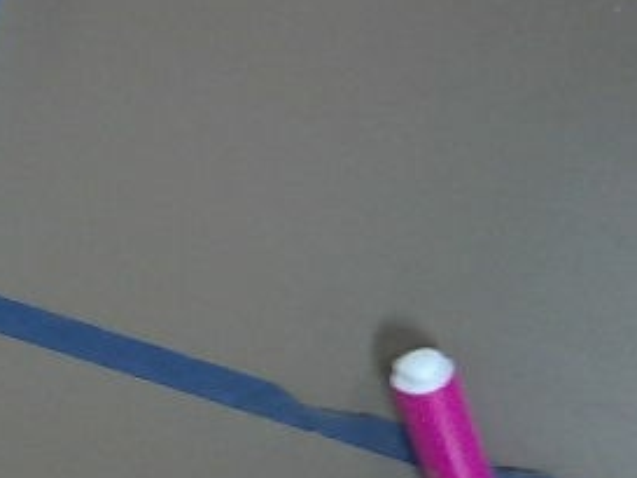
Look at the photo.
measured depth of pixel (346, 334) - 28.0cm
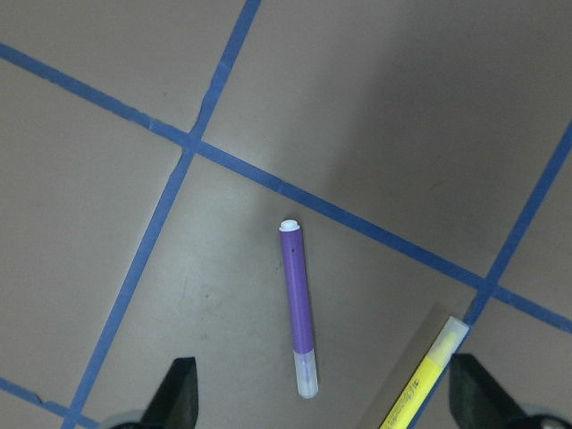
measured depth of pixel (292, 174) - 29.8cm
